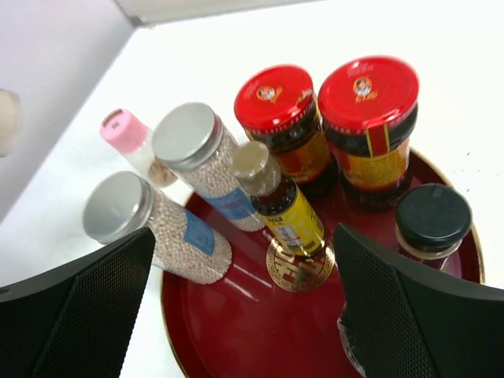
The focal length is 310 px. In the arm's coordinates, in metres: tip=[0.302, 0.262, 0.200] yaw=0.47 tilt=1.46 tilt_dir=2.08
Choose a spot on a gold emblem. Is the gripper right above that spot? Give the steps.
Gold emblem: pixel (298, 275)
Spot straight below the gripper: (323, 308)
Offset right in the picture ≈ -0.020 m
Offset up in the picture ≈ 0.033 m
Picture right, in the arm's axes = (cos(yaw), sin(yaw)) = (cos(0.47), sin(0.47)) = (0.892, 0.453)
Picture up, in the arm's axes = (-sin(yaw), cos(yaw)) = (-0.453, 0.892)
Move = offset right · picture right + offset up · picture up = -0.020 · (0.892, 0.453) + 0.033 · (-0.453, 0.892) = (-0.033, 0.020) m
Target = tip + move = (0.302, 0.262) + (-0.033, 0.020) = (0.269, 0.282) m
Distance to move = √((-0.033)² + 0.020²) = 0.039 m
Lined up (within 0.02 m)? 0.039 ≥ 0.02, so no
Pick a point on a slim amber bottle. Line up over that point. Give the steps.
Slim amber bottle: pixel (277, 198)
Spot straight below the gripper: (323, 308)
Offset right in the picture ≈ -0.001 m
Offset up in the picture ≈ 0.052 m
Picture right, in the arm's axes = (cos(yaw), sin(yaw)) = (cos(0.47), sin(0.47)) = (0.892, 0.453)
Picture up, in the arm's axes = (-sin(yaw), cos(yaw)) = (-0.453, 0.892)
Move = offset right · picture right + offset up · picture up = -0.001 · (0.892, 0.453) + 0.052 · (-0.453, 0.892) = (-0.024, 0.046) m
Target = tip + move = (0.302, 0.262) + (-0.024, 0.046) = (0.278, 0.308) m
Distance to move = √((-0.024)² + 0.046²) = 0.052 m
Lined up to begin with (within 0.02 m)? 0.052 ≥ 0.02, so no
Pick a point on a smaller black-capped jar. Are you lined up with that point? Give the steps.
Smaller black-capped jar: pixel (433, 214)
Spot straight below the gripper: (323, 308)
Offset right in the picture ≈ 0.093 m
Offset up in the picture ≈ 0.022 m
Picture right, in the arm's axes = (cos(yaw), sin(yaw)) = (cos(0.47), sin(0.47)) = (0.892, 0.453)
Picture up, in the arm's axes = (-sin(yaw), cos(yaw)) = (-0.453, 0.892)
Move = offset right · picture right + offset up · picture up = 0.093 · (0.892, 0.453) + 0.022 · (-0.453, 0.892) = (0.073, 0.062) m
Target = tip + move = (0.302, 0.262) + (0.073, 0.062) = (0.375, 0.324) m
Distance to move = √(0.073² + 0.062²) = 0.096 m
Lined up (within 0.02 m)? 0.096 ≥ 0.02, so no
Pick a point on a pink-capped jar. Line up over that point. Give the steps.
Pink-capped jar: pixel (121, 130)
Spot straight below the gripper: (323, 308)
Offset right in the picture ≈ -0.183 m
Offset up in the picture ≈ 0.193 m
Picture right, in the arm's axes = (cos(yaw), sin(yaw)) = (cos(0.47), sin(0.47)) = (0.892, 0.453)
Picture up, in the arm's axes = (-sin(yaw), cos(yaw)) = (-0.453, 0.892)
Move = offset right · picture right + offset up · picture up = -0.183 · (0.892, 0.453) + 0.193 · (-0.453, 0.892) = (-0.251, 0.089) m
Target = tip + move = (0.302, 0.262) + (-0.251, 0.089) = (0.051, 0.351) m
Distance to move = √((-0.251)² + 0.089²) = 0.266 m
Lined up to begin with (within 0.02 m)? 0.266 ≥ 0.02, so no
